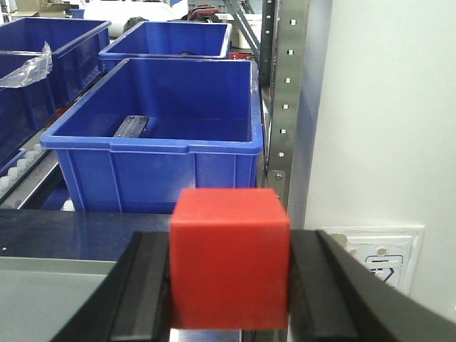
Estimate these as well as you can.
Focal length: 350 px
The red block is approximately 3.2 centimeters in width.
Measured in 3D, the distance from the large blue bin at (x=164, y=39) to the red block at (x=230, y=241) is 130.6 centimeters.
